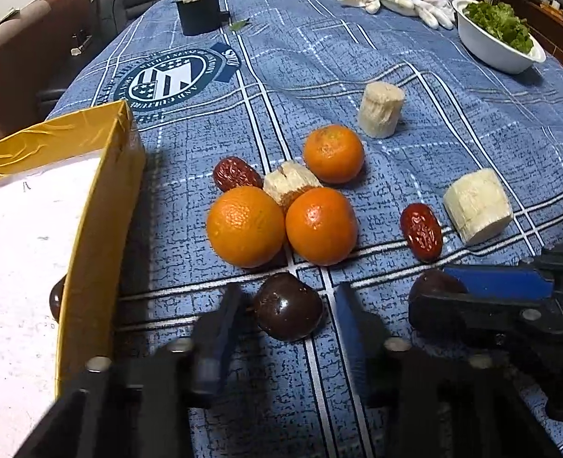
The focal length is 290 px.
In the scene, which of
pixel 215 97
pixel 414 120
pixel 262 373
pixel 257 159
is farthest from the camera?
pixel 215 97

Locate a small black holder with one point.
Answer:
(198, 13)

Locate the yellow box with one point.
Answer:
[88,209]

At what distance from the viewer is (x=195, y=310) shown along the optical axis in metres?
0.128

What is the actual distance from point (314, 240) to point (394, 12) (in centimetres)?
46.3

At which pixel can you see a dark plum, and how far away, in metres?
[287, 307], 0.108 metres

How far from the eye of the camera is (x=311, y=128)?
0.183 metres

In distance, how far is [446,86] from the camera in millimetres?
184

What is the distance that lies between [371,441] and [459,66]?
352 mm

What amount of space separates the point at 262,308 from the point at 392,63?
224 millimetres

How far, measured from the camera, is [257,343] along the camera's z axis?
119 millimetres

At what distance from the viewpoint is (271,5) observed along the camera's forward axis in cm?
35.9

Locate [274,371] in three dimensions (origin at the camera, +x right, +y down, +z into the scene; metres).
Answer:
(-0.003, 0.061, 0.112)

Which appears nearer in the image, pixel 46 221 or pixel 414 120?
pixel 46 221

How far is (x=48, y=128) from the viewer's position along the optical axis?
0.493ft

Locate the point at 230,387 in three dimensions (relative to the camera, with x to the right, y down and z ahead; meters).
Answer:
(-0.022, 0.068, 0.108)

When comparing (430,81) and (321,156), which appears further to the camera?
(430,81)

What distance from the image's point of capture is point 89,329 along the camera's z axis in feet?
0.302

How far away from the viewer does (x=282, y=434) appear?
0.096m

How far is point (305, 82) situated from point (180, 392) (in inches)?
9.38
